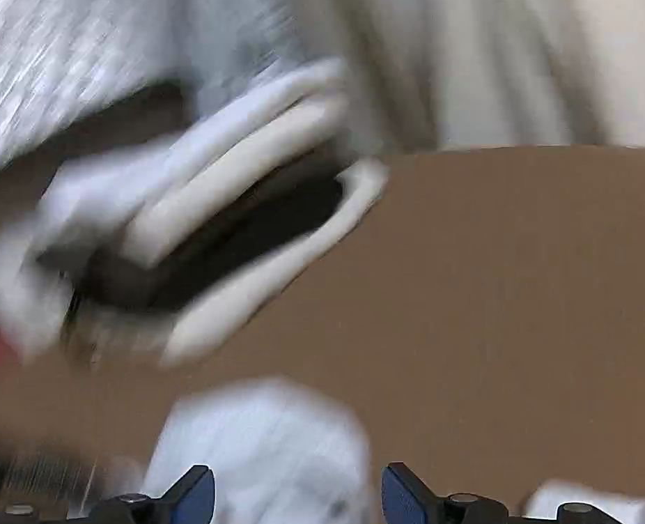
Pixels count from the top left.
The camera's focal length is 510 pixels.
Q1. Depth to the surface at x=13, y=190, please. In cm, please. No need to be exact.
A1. 113

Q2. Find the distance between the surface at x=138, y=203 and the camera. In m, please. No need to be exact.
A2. 0.47

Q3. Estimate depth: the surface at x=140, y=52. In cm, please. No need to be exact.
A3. 111

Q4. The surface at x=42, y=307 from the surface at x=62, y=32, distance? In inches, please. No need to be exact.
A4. 26

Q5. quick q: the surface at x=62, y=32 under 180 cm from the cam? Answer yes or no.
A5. Yes

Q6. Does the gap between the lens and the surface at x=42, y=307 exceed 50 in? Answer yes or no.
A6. No

